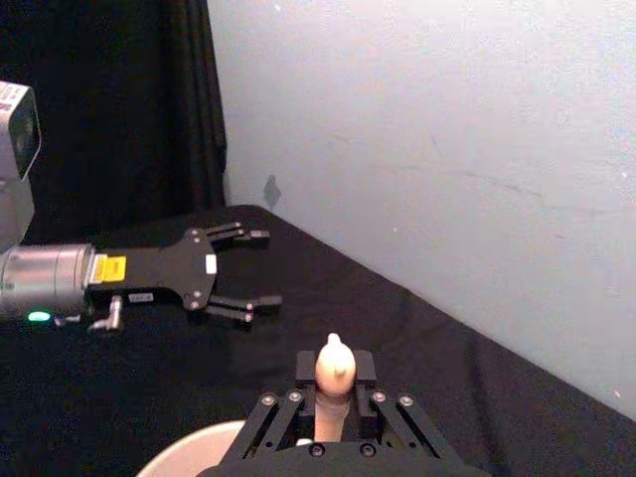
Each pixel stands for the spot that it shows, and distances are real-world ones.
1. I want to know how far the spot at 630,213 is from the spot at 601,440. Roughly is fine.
A string stretched from the spot at 630,213 to the spot at 601,440 would measure 19 centimeters.
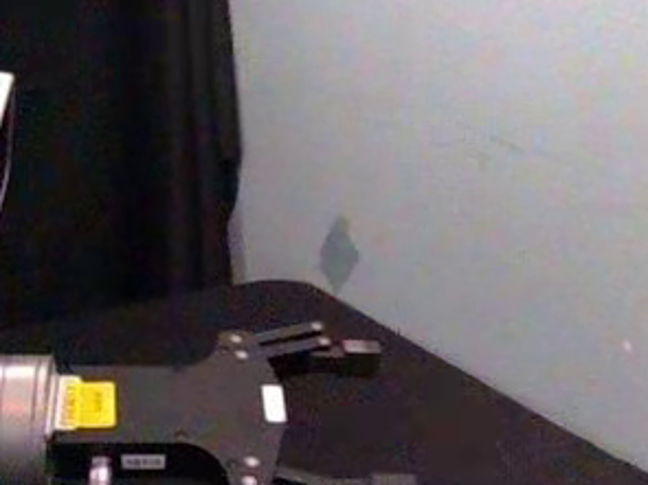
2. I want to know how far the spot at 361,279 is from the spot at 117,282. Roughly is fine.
A string stretched from the spot at 361,279 to the spot at 117,282 would measure 34 centimeters.
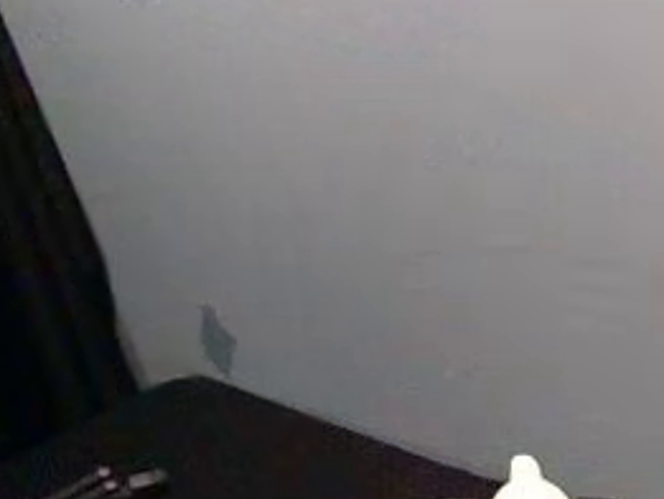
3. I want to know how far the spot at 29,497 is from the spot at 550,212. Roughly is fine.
A string stretched from the spot at 29,497 to the spot at 550,212 would measure 55 centimeters.
